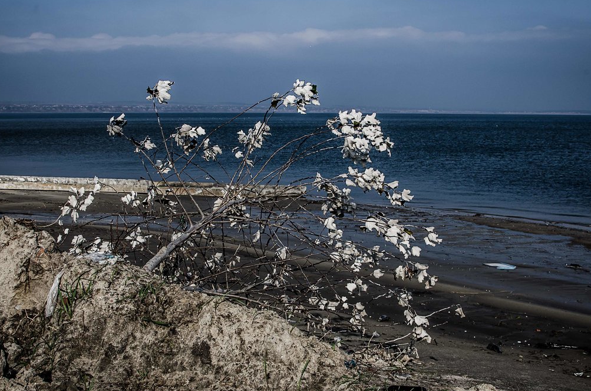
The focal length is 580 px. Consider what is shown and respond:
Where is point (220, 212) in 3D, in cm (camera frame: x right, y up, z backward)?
(-62, -14, -473)

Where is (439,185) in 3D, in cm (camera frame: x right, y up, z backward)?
(572, 38, -2329)

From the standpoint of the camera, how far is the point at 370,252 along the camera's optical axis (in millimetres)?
4706

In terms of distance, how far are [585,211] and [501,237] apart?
6.43 meters

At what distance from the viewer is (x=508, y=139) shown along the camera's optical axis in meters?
60.7

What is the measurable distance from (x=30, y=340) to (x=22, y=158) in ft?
109

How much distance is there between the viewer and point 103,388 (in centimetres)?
350

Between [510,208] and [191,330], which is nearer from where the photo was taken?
[191,330]

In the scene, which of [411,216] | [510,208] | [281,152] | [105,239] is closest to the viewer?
[105,239]

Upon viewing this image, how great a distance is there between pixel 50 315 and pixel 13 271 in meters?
0.53

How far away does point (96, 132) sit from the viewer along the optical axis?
217 feet

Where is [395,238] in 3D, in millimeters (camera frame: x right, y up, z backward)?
(744, -320, -4374)

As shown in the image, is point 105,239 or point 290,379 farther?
point 105,239

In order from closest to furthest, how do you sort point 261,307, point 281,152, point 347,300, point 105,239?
1. point 261,307
2. point 105,239
3. point 347,300
4. point 281,152

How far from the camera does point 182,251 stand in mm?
4904

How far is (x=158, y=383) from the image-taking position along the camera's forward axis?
357cm

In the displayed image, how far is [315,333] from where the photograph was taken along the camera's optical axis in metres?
4.81

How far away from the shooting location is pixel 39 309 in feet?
13.3

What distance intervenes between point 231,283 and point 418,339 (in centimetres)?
256

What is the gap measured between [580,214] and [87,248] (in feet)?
48.7

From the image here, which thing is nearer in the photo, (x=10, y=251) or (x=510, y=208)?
(x=10, y=251)

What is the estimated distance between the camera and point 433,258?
383 inches

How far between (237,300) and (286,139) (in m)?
53.0
